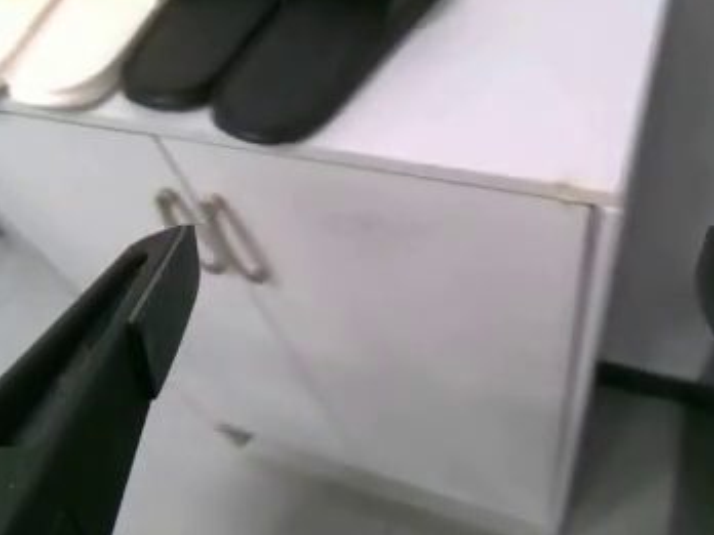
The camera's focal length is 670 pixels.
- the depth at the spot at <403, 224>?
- About 39.4 cm.
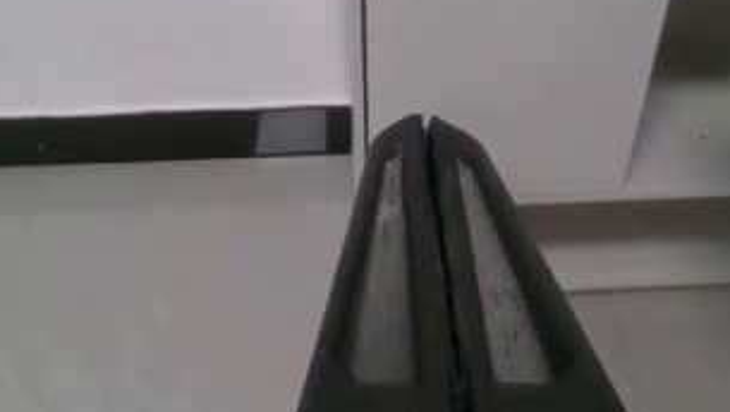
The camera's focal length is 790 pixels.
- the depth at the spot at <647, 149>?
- About 65.4 cm.
